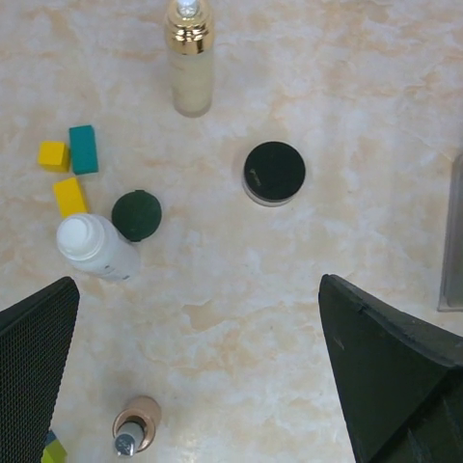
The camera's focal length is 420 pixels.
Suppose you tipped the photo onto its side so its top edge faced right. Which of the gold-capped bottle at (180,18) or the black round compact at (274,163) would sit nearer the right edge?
the gold-capped bottle

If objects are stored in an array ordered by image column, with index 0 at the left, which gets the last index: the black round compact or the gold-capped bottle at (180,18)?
the black round compact

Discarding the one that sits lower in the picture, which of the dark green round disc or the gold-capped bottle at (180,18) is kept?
the gold-capped bottle

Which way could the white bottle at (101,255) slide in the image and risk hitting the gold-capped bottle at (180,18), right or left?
right

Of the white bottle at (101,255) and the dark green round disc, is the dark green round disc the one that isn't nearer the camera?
yes

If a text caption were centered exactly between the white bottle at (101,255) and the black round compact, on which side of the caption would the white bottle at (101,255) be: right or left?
left

